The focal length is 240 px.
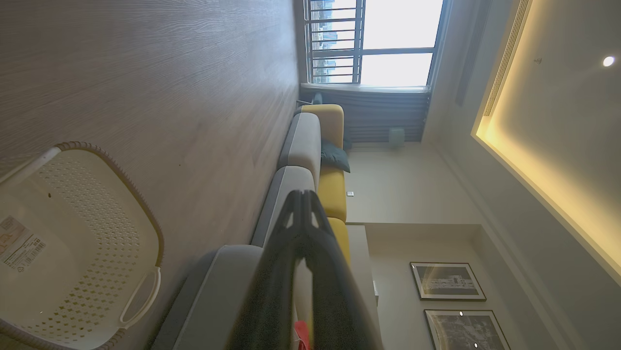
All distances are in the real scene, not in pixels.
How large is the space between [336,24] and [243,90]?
2948 millimetres

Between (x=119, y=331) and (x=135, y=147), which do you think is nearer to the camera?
(x=119, y=331)

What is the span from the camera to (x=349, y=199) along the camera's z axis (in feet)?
9.947

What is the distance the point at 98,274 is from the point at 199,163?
521 millimetres

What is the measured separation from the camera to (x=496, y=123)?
3.191 meters

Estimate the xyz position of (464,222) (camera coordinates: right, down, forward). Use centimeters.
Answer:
(178.2, 62.6, 266.7)

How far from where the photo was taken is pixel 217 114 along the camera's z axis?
1069 millimetres

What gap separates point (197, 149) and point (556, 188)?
10.945ft

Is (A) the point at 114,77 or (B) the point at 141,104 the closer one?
(A) the point at 114,77

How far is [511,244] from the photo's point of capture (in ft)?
8.095

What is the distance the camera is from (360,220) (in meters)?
2.725

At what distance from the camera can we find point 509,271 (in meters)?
2.289

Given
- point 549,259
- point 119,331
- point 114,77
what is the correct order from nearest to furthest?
point 119,331 → point 114,77 → point 549,259

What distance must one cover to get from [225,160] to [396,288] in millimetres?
2262

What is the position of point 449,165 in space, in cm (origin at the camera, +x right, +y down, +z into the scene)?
(215.2, -3.9, 357.3)

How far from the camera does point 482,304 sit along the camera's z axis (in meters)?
2.288

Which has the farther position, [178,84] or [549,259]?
[549,259]

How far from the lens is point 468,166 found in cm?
330.6

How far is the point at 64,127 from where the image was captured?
43.9cm

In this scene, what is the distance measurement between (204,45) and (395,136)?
341.0 centimetres

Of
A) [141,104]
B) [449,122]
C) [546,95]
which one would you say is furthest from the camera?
[449,122]

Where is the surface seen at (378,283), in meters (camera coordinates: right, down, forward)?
(0.745, 1.228, 2.500)

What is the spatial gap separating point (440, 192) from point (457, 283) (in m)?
1.117
